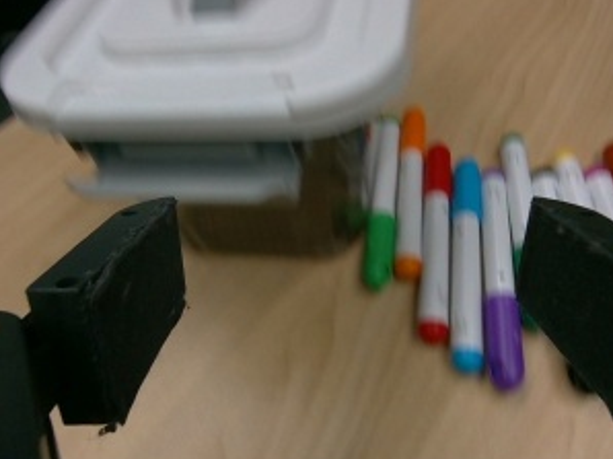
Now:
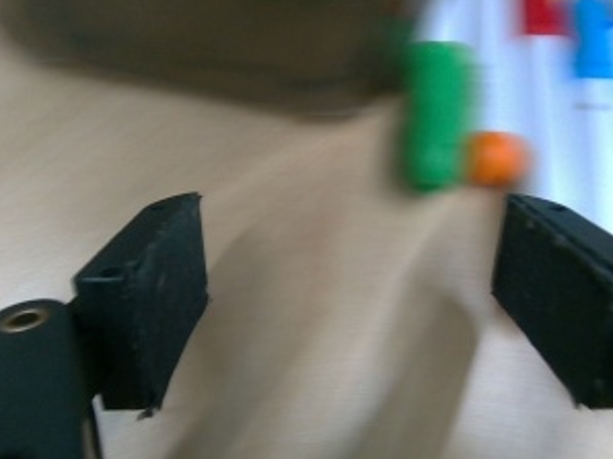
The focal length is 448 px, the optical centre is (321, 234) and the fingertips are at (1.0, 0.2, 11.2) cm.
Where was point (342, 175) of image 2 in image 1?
[339, 285]
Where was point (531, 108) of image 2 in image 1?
[424, 238]
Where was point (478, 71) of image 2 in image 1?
[398, 221]
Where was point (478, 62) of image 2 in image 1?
[398, 216]
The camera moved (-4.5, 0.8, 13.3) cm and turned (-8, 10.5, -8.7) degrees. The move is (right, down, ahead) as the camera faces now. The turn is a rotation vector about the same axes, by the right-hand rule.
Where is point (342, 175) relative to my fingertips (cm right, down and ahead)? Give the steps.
Match in image 1: (339, 285)
Lens distortion: small
With the camera's turn undone = (339, 285) rotated by (8, -10.5, 8.7) degrees = (254, 218)
Disparity in x = 254 - 342 = -88 px
Pixels from centre = 254 - 321 = -67 px
Depth = (focal length · move right - pixels from centre · move ahead) / disparity = (448 · (-4.5) - (-67) · 13.3) / (-88) = (-2016 - (-891.1)) / (-88) = -1124.9 / (-88) = 12.8 cm
Right of the camera = (x - centre x) · depth / focal length = (342 - 321) · 12.8 / 448 = 0.6 cm
Down from the camera = (y - centre y) · depth / focal length = (175 - 234) · 12.8 / 448 = -1.7 cm
Offset = (right, down, depth) - fingertips = (0.6, -1.7, 12.8) - (1.0, 0.2, 11.2) = (-0.4, -1.9, 1.6) cm
If I closed now, would that point be between the fingertips? no
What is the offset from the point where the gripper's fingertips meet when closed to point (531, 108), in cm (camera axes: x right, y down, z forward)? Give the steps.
Match in image 1: (424, 238)
Lens distortion: small
With the camera's turn undone = (424, 238) rotated by (8, -10.5, 8.7) degrees = (344, 185)
Disparity in x = 344 - 531 = -187 px
Pixels from centre = 344 - 321 = 23 px
Depth = (focal length · move right - pixels from centre · move ahead) / disparity = (448 · (-4.5) - 23 · 13.3) / (-187) = (-2016 - 305.9) / (-187) = -2321.9 / (-187) = 12.4 cm
Right of the camera = (x - centre x) · depth / focal length = (531 - 321) · 12.4 / 448 = 5.8 cm
Down from the camera = (y - centre y) · depth / focal length = (108 - 234) · 12.4 / 448 = -3.5 cm
Offset = (right, down, depth) - fingertips = (5.8, -3.5, 12.4) - (1.0, 0.2, 11.2) = (4.8, -3.7, 1.2) cm
If I closed now, would that point be between the fingertips? no
